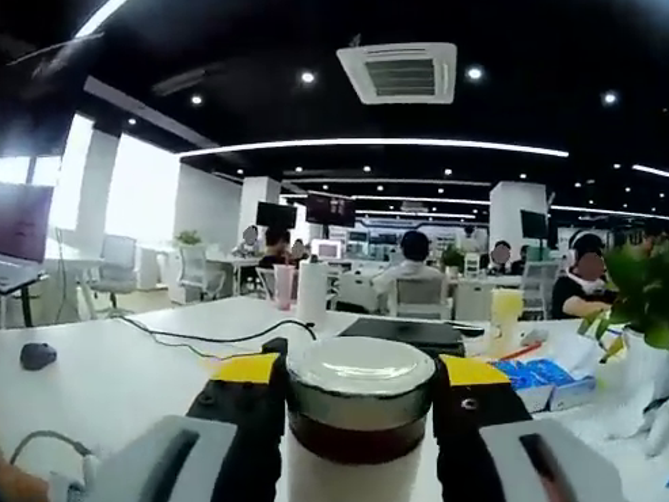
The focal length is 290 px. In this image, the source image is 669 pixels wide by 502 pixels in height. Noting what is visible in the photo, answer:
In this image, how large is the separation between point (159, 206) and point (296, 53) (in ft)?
12.959

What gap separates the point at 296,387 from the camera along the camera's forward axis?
0.090 m

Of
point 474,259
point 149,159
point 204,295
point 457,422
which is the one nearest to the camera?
point 457,422

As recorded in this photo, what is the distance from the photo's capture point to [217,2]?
1580 millimetres

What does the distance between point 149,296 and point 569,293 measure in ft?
14.767

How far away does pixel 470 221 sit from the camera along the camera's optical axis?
518.8 cm

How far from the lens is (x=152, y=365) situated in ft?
1.495

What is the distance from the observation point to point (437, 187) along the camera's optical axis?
5251 millimetres

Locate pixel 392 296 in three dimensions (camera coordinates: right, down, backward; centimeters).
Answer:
(46.6, 37.0, -226.3)

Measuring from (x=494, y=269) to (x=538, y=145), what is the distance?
209.5cm

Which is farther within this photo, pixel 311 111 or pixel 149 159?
pixel 149 159

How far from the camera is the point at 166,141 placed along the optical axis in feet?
14.709

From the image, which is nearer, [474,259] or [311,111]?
[474,259]

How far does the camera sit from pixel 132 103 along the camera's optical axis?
2.937 metres

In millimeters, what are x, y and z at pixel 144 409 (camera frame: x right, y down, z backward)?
(-291, 244, -313)

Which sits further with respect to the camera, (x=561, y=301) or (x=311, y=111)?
(x=311, y=111)

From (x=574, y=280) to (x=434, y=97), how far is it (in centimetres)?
215.5

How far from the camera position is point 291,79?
285.4 cm

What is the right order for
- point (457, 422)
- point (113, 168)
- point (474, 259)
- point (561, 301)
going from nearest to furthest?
point (457, 422)
point (561, 301)
point (474, 259)
point (113, 168)

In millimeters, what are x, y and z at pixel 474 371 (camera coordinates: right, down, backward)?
(48, 43, -86)

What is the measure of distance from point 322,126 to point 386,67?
2117 mm

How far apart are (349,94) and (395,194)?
8.776 feet

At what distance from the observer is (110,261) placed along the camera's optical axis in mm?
2422
